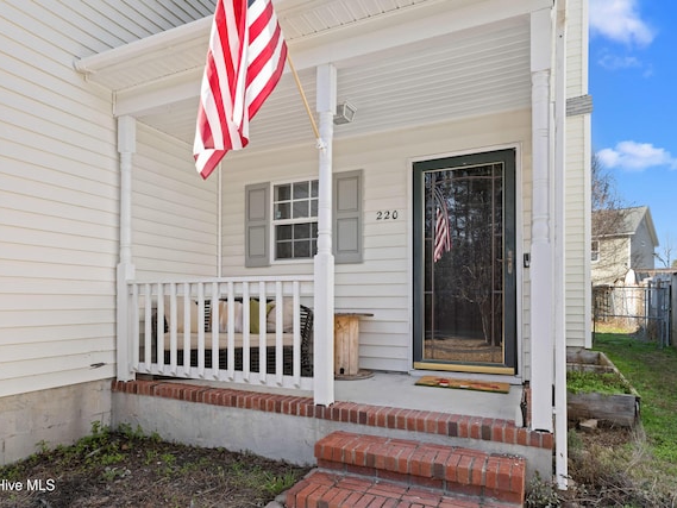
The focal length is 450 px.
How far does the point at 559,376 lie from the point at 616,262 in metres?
14.8

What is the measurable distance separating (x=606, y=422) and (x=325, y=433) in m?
2.43

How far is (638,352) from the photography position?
772 centimetres

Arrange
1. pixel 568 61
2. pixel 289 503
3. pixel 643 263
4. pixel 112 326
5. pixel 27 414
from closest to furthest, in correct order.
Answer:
pixel 289 503 < pixel 27 414 < pixel 112 326 < pixel 568 61 < pixel 643 263

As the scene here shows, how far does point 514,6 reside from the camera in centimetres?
268

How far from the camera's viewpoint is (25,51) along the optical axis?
3.28m

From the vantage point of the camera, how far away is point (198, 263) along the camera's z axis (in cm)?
506

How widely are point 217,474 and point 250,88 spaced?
8.00 feet

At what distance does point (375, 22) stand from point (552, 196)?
159cm

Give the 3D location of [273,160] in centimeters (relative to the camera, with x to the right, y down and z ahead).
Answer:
(-76, -110, 528)

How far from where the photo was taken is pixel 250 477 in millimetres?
2881

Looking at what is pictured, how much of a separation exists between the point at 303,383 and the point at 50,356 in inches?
77.5

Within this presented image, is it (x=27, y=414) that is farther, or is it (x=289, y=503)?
(x=27, y=414)

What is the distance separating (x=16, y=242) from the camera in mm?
3183

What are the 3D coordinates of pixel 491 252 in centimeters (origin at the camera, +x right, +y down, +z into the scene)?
(144, -1, 429)

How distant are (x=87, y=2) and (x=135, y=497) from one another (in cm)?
380

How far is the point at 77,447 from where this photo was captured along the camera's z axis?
11.3 ft

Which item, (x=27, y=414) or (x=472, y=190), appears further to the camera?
(x=472, y=190)

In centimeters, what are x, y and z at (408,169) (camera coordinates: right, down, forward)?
(71, -85, 460)

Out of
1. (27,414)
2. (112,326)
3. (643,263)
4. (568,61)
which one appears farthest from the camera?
(643,263)

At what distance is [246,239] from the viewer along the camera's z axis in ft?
17.6

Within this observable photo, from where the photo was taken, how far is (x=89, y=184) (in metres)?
3.73
